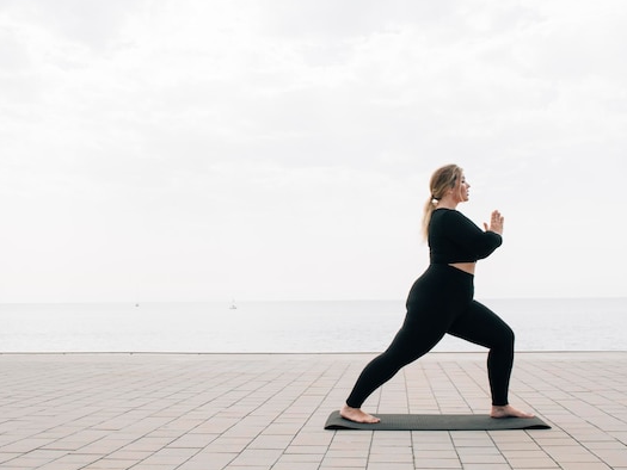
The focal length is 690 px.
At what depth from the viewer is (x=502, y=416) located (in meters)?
4.85

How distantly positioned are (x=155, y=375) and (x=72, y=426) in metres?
3.57

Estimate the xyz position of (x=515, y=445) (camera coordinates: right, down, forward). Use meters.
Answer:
(1.21, 1.27, 4.12)

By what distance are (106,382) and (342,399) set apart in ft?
9.85

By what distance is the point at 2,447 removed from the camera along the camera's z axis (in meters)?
4.24

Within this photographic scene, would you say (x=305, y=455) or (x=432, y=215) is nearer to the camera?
(x=305, y=455)

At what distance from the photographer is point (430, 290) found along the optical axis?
4546 millimetres

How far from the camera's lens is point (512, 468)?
140 inches

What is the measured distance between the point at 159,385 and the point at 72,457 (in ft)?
11.4

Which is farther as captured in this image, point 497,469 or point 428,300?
point 428,300

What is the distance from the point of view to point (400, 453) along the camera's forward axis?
3.94 metres

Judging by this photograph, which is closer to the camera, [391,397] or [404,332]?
[404,332]

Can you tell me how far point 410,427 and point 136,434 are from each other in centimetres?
186

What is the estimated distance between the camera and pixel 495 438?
435 cm

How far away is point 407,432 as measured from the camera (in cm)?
460

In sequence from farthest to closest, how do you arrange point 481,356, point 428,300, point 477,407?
1. point 481,356
2. point 477,407
3. point 428,300

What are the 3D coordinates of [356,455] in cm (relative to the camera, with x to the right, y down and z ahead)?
(25, 126, 392)

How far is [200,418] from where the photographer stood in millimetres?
5273

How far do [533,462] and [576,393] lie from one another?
3011mm

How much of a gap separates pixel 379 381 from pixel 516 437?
3.07 feet

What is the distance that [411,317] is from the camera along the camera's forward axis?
457 centimetres

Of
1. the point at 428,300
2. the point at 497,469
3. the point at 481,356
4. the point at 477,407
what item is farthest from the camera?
the point at 481,356

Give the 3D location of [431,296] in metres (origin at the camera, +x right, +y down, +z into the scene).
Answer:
(0.78, 0.41, 4.53)
